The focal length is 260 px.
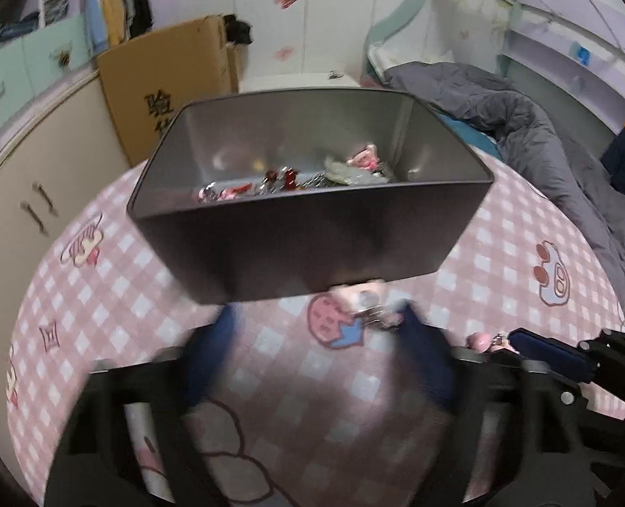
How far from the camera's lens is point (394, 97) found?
134 millimetres

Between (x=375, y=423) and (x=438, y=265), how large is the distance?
3.51 inches

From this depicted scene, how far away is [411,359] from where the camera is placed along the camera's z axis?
0.350ft

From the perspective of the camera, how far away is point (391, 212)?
3.42 inches

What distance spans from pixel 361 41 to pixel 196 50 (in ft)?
3.53

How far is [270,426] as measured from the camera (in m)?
0.09

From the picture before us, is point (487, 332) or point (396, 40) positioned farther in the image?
point (396, 40)

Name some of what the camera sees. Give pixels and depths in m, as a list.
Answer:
- tin (308, 235): 0.090 m

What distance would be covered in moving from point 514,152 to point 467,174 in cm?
90.9

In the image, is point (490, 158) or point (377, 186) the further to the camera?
point (490, 158)

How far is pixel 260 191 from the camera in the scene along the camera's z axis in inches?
6.40

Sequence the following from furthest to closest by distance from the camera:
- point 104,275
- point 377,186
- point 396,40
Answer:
point 396,40
point 104,275
point 377,186

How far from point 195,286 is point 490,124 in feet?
3.95

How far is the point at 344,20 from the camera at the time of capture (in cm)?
100.3

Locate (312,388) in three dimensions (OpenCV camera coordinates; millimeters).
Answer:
(0, 60, 102)

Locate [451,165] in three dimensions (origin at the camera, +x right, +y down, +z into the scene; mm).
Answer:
(70, -43, 110)

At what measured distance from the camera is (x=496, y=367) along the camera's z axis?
0.210 ft

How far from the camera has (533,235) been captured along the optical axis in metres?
0.15
